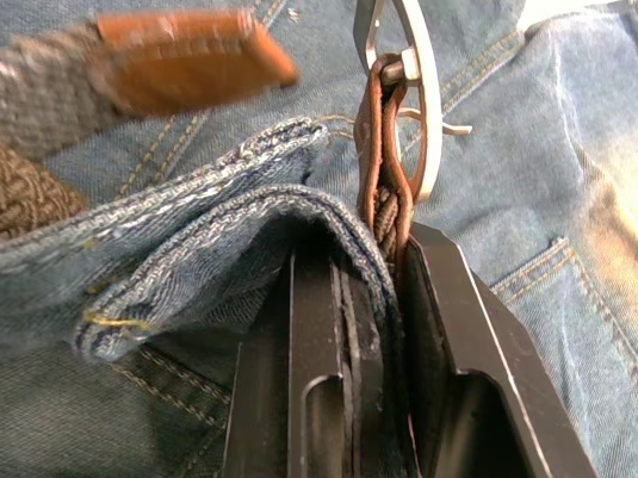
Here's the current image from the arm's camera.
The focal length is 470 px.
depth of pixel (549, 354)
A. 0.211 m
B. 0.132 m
A. 0.211 m

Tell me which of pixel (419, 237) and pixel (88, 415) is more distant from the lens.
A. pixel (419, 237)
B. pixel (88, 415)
B. pixel (88, 415)

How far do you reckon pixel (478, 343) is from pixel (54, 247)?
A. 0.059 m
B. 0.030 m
A. 0.059 m

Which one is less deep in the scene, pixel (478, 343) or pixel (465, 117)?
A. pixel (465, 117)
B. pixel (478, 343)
B. pixel (478, 343)

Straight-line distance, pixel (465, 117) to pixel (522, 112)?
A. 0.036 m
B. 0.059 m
A. 0.036 m

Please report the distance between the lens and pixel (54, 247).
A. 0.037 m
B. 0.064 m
B. 0.064 m

